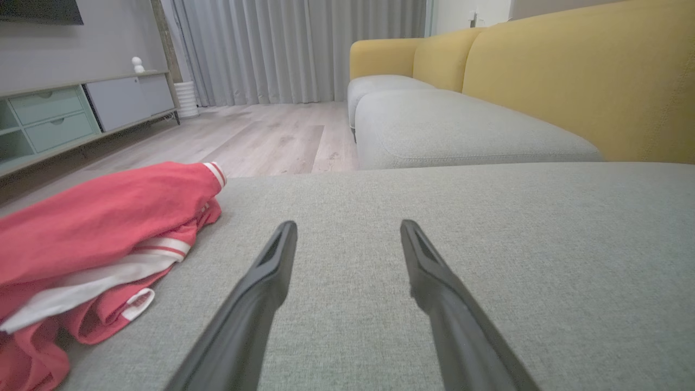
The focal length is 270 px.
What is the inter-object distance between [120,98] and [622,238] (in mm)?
2635

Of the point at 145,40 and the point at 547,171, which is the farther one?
the point at 145,40

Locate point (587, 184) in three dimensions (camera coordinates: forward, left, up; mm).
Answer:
(341, -318, 31)

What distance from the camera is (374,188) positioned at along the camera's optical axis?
14.29 inches

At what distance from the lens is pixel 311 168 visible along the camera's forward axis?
1.46m

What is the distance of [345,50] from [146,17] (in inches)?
83.30

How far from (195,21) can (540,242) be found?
4150mm

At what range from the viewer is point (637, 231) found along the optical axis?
0.812 feet

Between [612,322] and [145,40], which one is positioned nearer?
[612,322]

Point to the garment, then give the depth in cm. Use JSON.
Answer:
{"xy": [93, 239], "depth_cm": 20.5}

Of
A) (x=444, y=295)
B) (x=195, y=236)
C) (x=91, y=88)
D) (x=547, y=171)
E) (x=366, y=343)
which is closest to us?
(x=444, y=295)

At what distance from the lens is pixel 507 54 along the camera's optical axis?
107.9cm

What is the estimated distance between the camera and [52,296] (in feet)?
0.55

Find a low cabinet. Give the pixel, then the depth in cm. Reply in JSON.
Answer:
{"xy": [64, 114], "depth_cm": 147.4}

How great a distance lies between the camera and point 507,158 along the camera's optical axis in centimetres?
59.9

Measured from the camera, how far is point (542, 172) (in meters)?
0.39

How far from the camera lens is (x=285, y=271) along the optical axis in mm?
85

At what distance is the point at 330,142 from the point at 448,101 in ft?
3.22

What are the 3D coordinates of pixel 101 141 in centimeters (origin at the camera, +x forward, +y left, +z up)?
(219.0, 210.7, 56.9)
